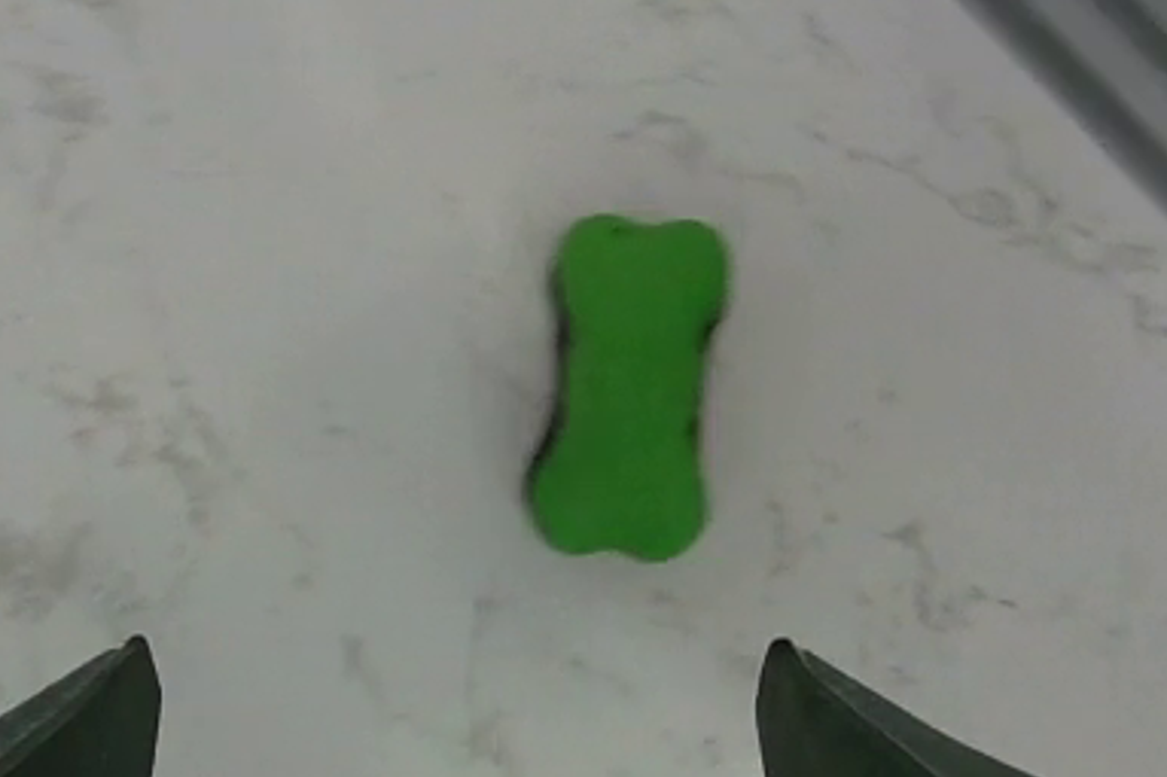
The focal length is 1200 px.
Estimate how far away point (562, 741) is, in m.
0.26
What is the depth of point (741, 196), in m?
0.27
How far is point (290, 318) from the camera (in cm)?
28.1
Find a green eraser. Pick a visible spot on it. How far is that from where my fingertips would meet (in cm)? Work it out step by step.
Where the fingertips would meet: at (451, 678), depth ≈ 14.9 cm
Green eraser: at (638, 287), depth ≈ 25.0 cm
Forward = object depth - fingertip depth = 25.0 - 14.9 = 10.1 cm
Right of the fingertips ≈ 3.8 cm
Down from the fingertips ≈ -6.8 cm
Total distance = √(forward² + right² + down²) = √(10.1² + 3.8² + (-6.8)²) = 12.8 cm
